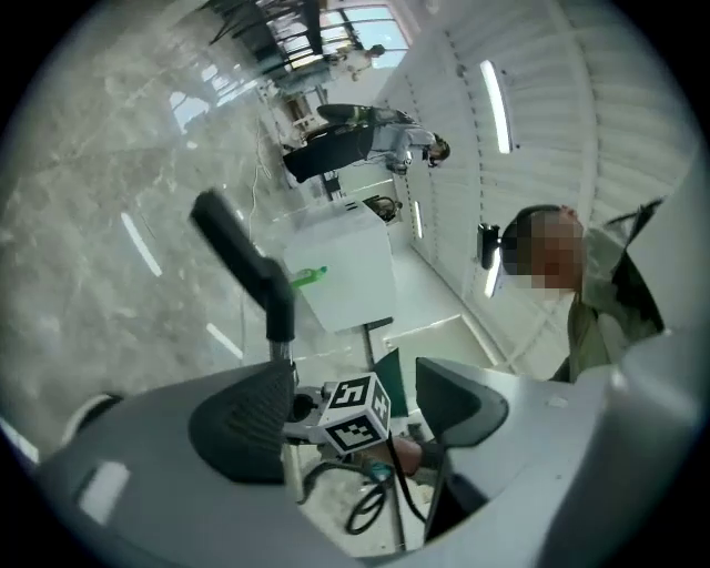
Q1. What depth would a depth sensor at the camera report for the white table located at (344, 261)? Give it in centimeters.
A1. 86.3 cm from the camera.

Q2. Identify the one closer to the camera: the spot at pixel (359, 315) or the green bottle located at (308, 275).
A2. The closer one is the green bottle located at (308, 275).

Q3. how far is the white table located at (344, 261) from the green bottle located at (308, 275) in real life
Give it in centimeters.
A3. Looks like 22.0 cm.

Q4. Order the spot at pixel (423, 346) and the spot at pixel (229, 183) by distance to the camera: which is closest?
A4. The closer one is the spot at pixel (229, 183).

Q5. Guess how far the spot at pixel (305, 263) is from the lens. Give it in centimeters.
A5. About 85.4 cm.

